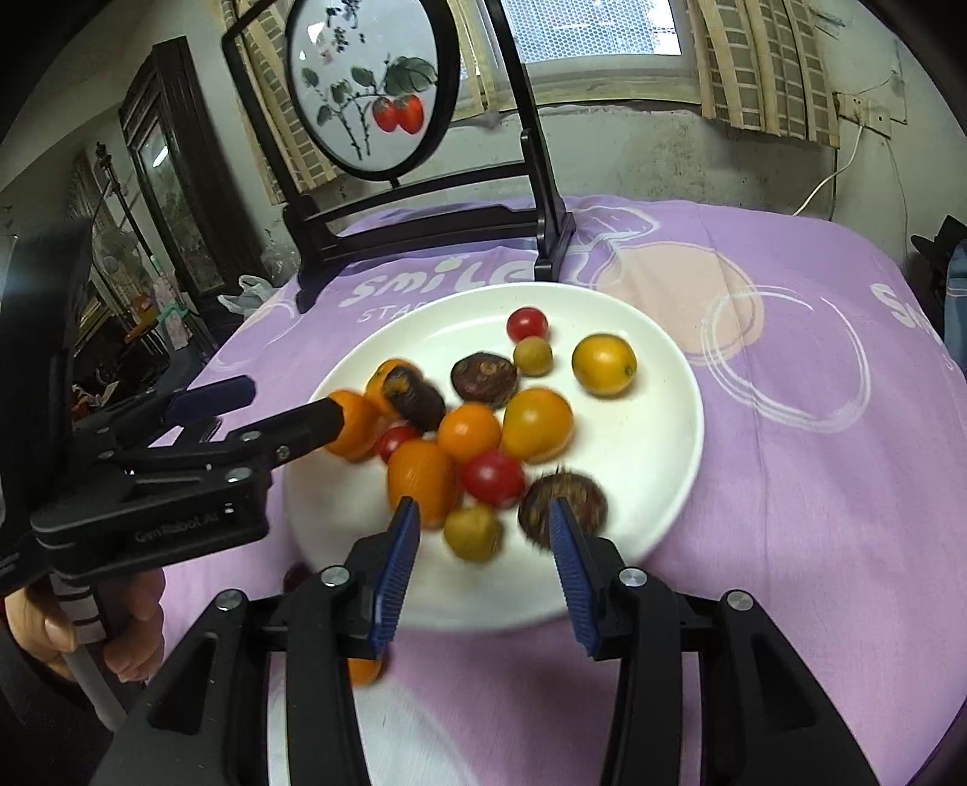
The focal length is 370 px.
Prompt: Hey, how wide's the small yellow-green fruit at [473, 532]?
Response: Approx. 2.8 cm.

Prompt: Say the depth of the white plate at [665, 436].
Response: Approx. 18.2 cm.

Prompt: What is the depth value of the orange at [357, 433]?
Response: Approx. 22.1 cm.

